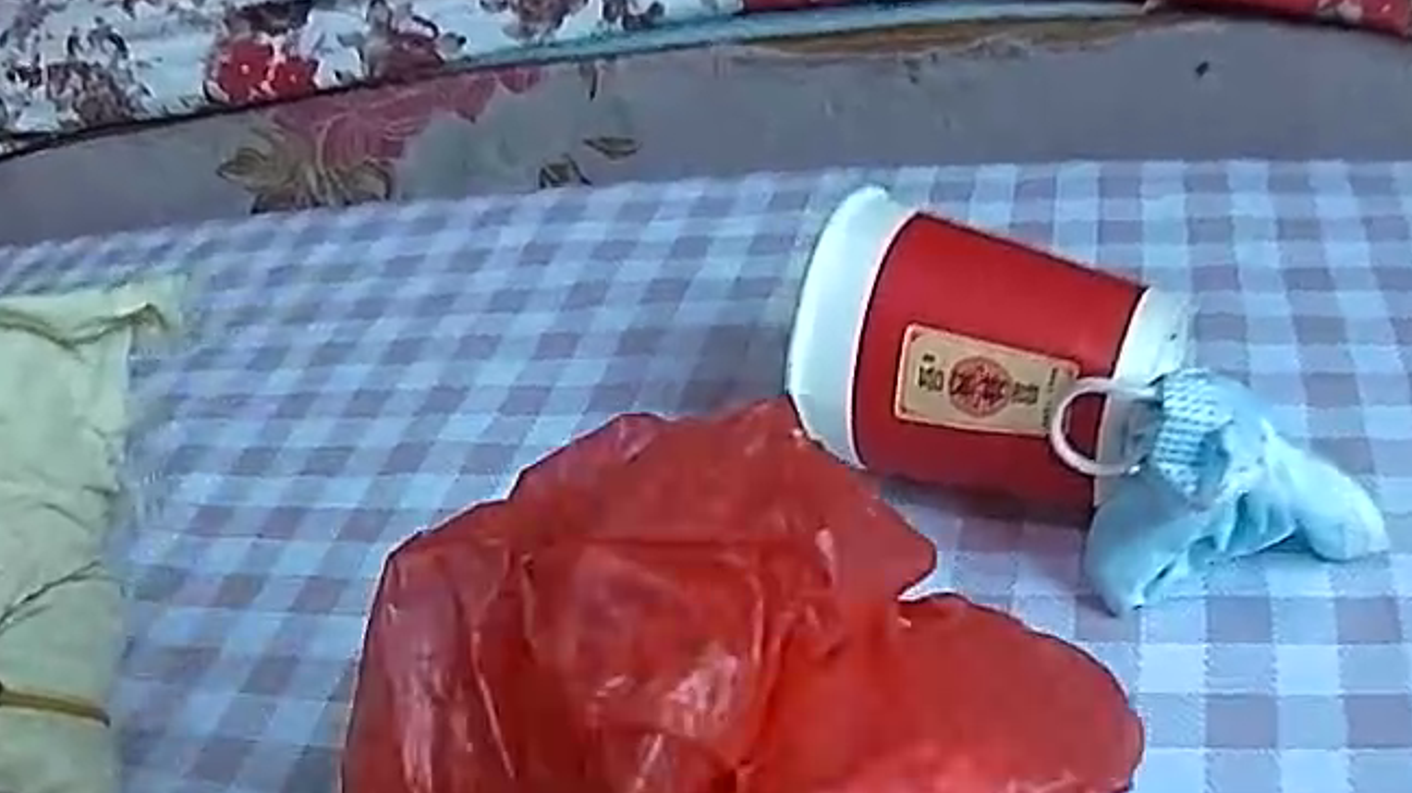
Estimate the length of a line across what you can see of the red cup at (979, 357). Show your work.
Physical size ≈ 5.8 cm
Edges: (934, 483), (1021, 243)
Size in pixels = √((1021 - 934)² + (483 - 243)²) = 255 px
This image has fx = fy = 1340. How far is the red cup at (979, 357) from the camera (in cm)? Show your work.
Depth = focal length × physical size / size in pixels = 1340 × 5.8 / 255 = 30.5 cm
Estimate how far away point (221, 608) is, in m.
0.347
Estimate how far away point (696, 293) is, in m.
0.427
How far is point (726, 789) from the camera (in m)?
0.105
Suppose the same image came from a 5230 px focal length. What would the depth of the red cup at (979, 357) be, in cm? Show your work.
Depth = focal length × physical size / size in pixels = 5230 × 5.8 / 255 = 119.0 cm
